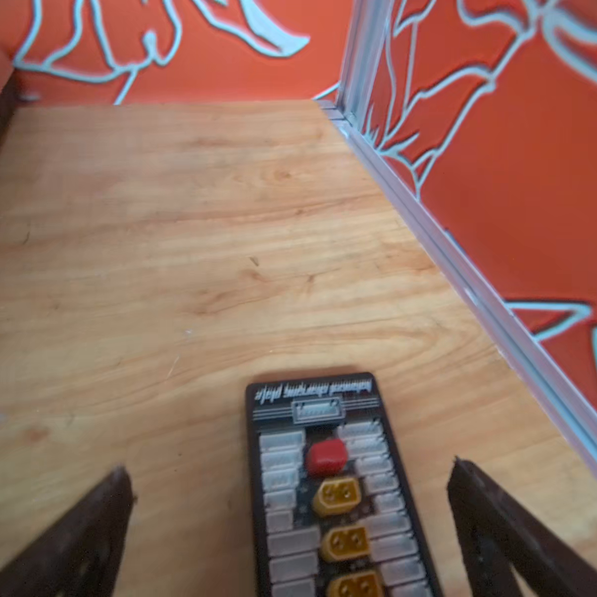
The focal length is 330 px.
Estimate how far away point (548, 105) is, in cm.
25.0
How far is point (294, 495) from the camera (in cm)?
13.8
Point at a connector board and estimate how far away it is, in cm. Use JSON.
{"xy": [339, 536], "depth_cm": 12.6}
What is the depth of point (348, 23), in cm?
41.5
